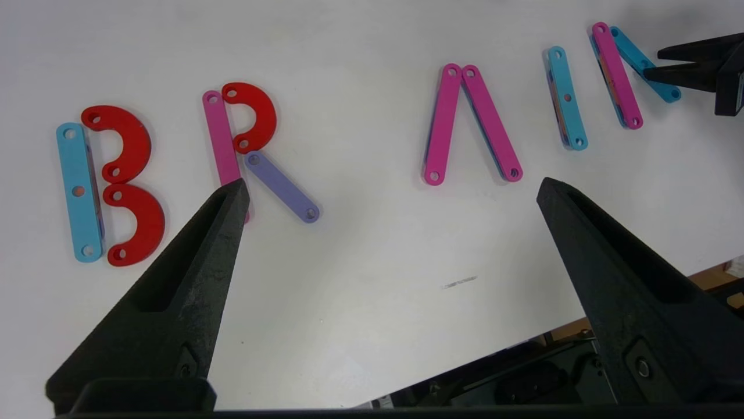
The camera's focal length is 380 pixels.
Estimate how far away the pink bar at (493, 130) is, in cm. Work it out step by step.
Actual size ≈ 13.2 cm
Edges: (465, 66), (515, 181)
Apparent size = √((515 − 465)² + (181 − 66)²) = 125 px
Distance from the camera = focal length × actual size ÷ apparent size = 380 × 13.2 ÷ 125 = 40.1 cm
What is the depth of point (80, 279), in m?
0.31
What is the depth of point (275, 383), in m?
0.32
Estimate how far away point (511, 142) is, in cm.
39.9
